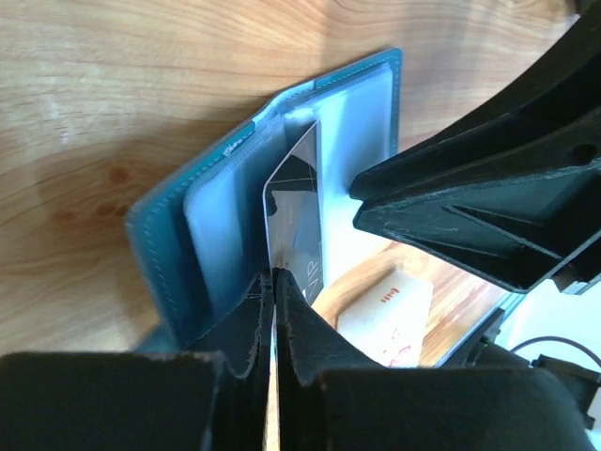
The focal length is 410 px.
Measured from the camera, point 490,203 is 0.163 metres away.
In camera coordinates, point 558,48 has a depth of 0.164 metres.
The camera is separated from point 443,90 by 0.249 metres.
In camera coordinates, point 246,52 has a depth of 0.135 metres.
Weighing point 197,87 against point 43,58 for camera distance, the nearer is point 43,58.
